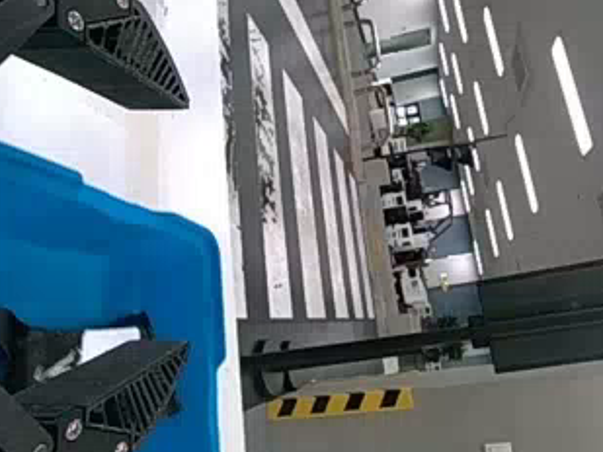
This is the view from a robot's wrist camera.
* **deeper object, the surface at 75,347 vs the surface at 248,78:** surface at 248,78
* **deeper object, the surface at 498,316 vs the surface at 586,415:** surface at 586,415
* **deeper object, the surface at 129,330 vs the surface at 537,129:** surface at 537,129
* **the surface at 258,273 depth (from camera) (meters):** 2.61
